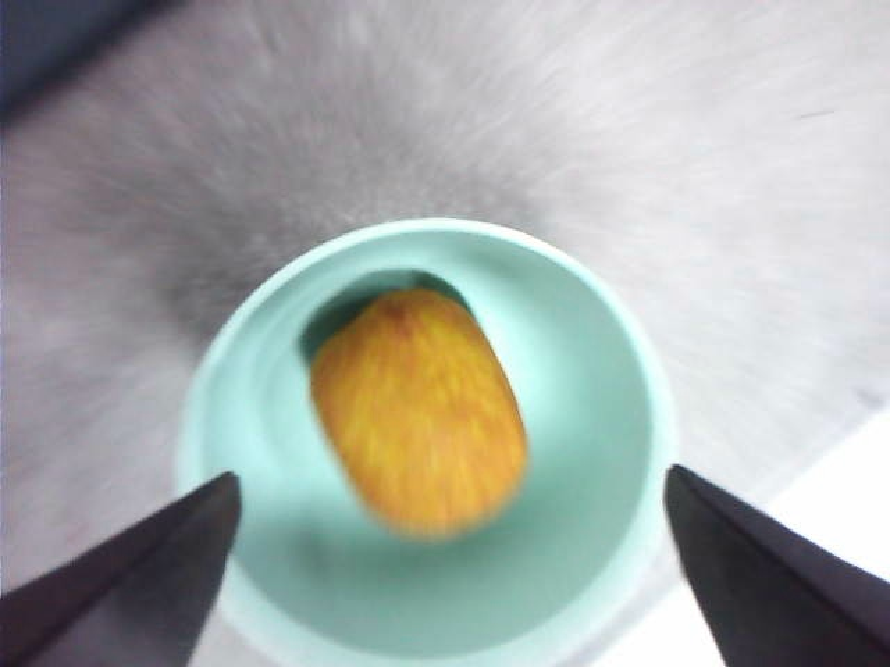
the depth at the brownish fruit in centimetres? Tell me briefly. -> The brownish fruit sits 16.6 cm from the camera.
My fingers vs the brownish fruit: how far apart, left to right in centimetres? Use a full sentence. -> Lining my fingers up with the brownish fruit takes a sideways move of 1.2 cm left.
